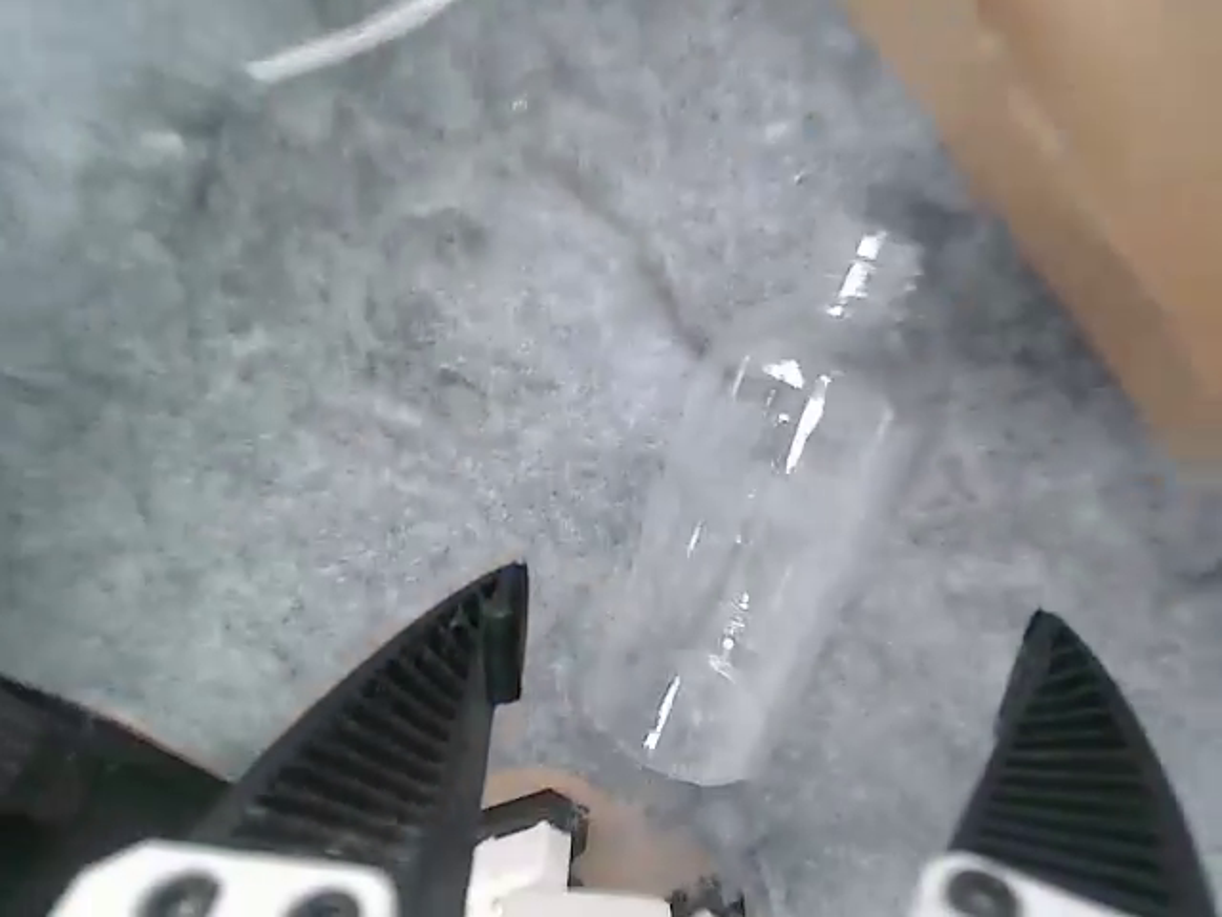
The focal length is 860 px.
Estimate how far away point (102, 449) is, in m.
0.190
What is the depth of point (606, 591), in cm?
20.2
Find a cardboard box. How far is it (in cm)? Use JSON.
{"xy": [1075, 109], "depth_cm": 16.5}
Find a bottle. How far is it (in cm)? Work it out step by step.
Position in the image: (799, 438)
Endpoints: (651, 766), (885, 235)
Size in pixels = √((885 − 651)² + (766 − 235)²) = 580 px
Physical size ≈ 13.7 cm
Distance = focal length × physical size / size in pixels = 860 × 13.7 / 580 = 20.3 cm
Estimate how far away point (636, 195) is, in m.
0.170
